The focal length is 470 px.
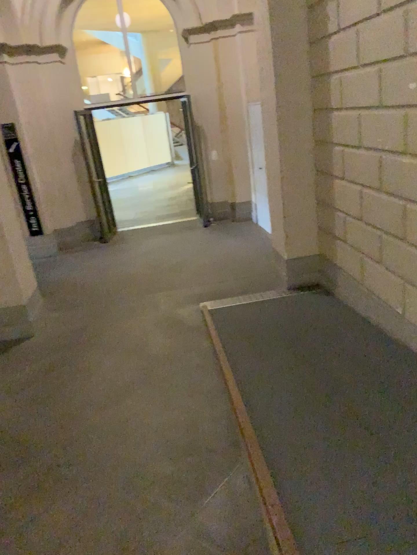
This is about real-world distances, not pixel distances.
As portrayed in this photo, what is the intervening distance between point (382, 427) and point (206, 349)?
1803 millimetres

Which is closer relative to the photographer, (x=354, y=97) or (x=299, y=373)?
(x=299, y=373)

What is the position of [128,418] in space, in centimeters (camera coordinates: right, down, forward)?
(-54, 100, 316)

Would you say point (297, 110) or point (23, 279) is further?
point (23, 279)

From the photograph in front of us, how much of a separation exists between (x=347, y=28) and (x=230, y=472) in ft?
9.89

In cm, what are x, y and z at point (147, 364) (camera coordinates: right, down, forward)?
(-49, 76, 383)

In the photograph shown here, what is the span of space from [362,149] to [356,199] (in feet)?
1.32

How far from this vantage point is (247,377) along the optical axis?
124 inches

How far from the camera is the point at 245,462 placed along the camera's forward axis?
2.63m

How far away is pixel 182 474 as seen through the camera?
2609 mm

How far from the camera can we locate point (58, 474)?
2.74m

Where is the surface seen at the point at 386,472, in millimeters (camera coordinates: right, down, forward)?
(800, 900, 2084)

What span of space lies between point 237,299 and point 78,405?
78.1 inches

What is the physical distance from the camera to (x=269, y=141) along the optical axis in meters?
4.61

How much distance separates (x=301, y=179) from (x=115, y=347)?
2.39 m

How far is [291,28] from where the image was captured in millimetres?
4105

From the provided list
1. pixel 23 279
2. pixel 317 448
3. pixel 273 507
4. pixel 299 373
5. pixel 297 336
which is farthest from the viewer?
pixel 23 279

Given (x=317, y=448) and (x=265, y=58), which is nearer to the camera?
(x=317, y=448)

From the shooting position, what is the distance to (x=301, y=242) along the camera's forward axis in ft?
15.9

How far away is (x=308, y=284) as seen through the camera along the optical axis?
193 inches

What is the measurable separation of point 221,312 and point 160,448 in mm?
1787

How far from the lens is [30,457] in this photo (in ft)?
9.59

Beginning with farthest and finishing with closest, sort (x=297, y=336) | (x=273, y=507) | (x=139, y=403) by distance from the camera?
(x=297, y=336) > (x=139, y=403) > (x=273, y=507)
